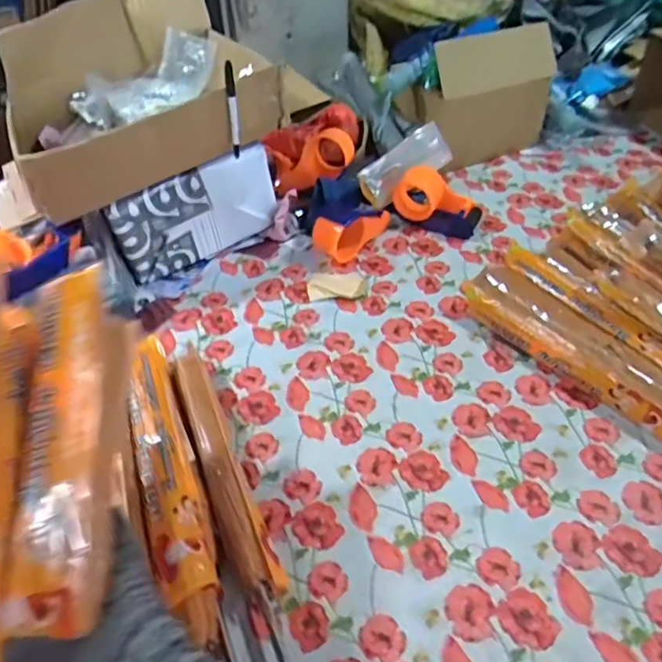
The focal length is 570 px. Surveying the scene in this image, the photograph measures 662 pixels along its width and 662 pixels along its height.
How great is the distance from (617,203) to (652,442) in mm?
408

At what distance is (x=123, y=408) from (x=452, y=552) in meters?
0.374

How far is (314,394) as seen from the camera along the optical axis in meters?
0.722

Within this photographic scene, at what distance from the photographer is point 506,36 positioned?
3.641ft

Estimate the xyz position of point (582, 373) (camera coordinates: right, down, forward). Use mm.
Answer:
(307, 51, 697)

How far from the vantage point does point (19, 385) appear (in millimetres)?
408

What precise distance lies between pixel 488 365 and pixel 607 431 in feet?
0.520

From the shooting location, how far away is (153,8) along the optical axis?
0.865 m

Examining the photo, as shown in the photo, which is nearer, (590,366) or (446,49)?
(590,366)

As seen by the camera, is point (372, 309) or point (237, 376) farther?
point (372, 309)

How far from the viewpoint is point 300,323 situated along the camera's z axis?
2.686 feet

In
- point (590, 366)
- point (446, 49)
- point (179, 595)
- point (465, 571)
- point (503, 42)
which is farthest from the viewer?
point (446, 49)

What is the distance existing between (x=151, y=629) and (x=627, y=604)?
1.437 ft

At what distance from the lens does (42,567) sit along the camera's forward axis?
0.331 meters

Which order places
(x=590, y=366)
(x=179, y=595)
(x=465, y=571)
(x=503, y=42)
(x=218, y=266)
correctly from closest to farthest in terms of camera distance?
1. (x=179, y=595)
2. (x=465, y=571)
3. (x=590, y=366)
4. (x=218, y=266)
5. (x=503, y=42)

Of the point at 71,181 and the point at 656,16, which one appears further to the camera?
the point at 656,16

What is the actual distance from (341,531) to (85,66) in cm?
73.4

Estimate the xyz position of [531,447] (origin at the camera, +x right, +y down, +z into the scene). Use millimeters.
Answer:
(229, 133, 655)

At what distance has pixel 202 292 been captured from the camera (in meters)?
0.879

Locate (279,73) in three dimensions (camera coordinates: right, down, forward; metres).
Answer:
(-0.070, -0.348, 0.774)

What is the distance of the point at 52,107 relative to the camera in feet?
2.725

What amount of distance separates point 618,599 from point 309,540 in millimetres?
296

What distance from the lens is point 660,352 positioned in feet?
2.311
